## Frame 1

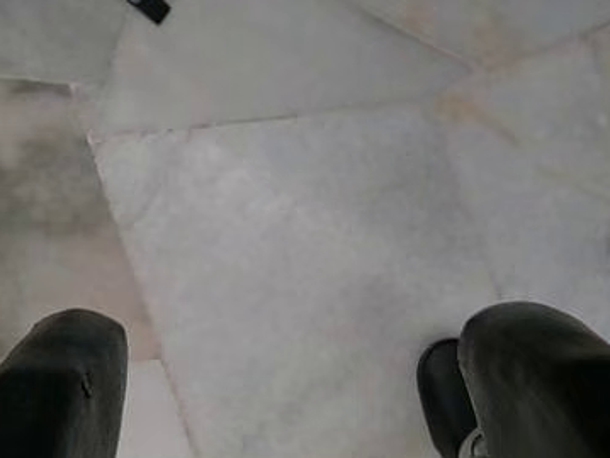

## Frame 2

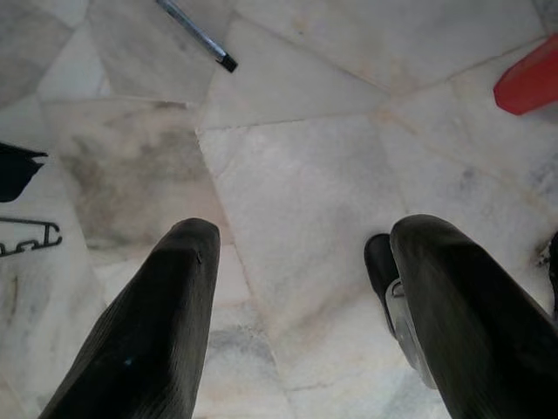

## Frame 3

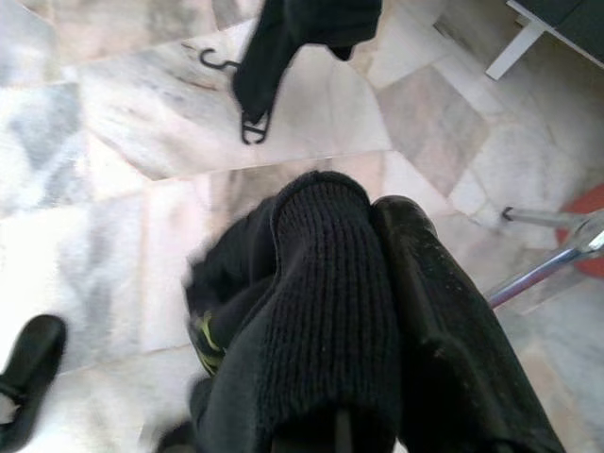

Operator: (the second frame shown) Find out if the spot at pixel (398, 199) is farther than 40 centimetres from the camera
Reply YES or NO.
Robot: YES.
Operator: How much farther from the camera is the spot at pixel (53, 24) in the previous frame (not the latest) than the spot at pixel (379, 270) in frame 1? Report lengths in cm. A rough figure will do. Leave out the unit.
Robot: 12
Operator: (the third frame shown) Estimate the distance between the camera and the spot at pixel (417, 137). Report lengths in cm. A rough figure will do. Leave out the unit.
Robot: 87
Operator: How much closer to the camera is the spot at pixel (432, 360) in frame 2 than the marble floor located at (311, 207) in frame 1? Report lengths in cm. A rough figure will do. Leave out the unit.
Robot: 58
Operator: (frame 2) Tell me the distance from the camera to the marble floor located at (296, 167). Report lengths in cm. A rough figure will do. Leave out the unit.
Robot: 65
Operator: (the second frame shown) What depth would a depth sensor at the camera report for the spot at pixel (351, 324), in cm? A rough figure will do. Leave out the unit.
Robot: 64
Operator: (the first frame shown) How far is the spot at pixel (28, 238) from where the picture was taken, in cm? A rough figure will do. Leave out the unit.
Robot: 68
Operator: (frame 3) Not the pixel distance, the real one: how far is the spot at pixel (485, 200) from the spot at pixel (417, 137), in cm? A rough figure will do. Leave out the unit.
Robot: 21
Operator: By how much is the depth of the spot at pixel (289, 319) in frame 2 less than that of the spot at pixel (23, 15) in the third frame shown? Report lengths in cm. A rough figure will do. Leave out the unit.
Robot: 12
